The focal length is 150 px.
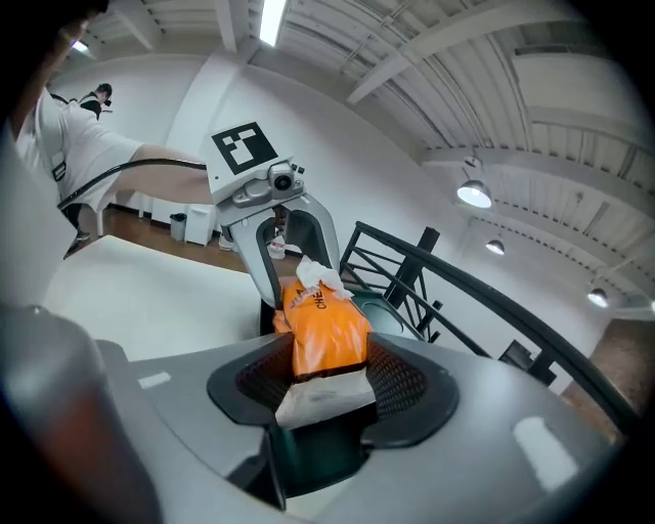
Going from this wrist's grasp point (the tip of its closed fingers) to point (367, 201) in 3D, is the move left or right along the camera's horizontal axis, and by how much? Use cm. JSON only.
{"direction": "right", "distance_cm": 73.1}

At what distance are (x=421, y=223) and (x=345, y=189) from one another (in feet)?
6.899

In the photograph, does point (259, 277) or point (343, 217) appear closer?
point (259, 277)

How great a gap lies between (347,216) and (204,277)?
266.7cm

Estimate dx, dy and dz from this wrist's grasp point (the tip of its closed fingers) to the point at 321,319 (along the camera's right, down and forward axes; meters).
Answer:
(0.002, -0.007, 0.005)

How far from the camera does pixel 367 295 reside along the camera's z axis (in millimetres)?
310

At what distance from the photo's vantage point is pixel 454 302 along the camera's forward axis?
3452 mm

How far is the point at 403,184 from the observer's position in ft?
9.075

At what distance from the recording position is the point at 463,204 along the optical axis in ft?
11.529

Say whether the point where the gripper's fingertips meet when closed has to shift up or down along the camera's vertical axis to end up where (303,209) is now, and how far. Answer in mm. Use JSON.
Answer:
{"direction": "up", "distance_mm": 108}

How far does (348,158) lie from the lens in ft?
7.501

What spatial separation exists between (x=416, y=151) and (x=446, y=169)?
985 mm

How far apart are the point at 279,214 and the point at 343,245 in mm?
2815

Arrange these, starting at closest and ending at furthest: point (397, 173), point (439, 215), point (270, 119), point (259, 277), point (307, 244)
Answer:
point (259, 277) → point (307, 244) → point (270, 119) → point (397, 173) → point (439, 215)

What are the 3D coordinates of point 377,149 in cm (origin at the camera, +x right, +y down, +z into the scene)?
(85.5, -193.1, 233.6)

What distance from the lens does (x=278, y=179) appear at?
133 mm

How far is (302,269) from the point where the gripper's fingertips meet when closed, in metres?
0.059

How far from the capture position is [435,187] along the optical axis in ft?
9.872

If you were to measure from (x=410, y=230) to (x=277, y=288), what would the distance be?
12.428 ft

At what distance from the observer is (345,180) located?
2.444m

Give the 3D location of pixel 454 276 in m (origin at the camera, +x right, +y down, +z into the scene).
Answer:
(0.565, 0.080, 0.579)

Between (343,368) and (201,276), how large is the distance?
1.028 feet

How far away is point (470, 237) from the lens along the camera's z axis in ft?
13.228

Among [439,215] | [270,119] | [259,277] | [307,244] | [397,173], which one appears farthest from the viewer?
[439,215]

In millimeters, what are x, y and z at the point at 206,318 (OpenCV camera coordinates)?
(-191, 93, 195)

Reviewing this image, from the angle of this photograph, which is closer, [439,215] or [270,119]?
[270,119]

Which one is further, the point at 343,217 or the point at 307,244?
the point at 343,217
